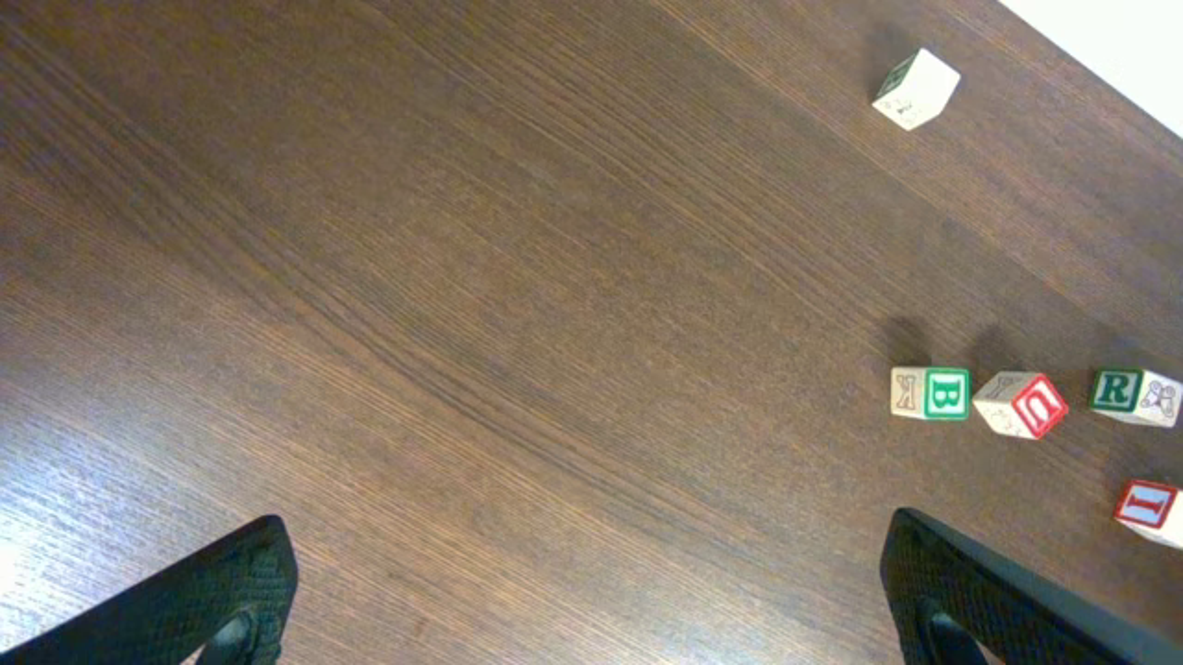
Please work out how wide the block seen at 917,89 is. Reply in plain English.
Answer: The estimated width of the block seen at 917,89 is 1.5 in.
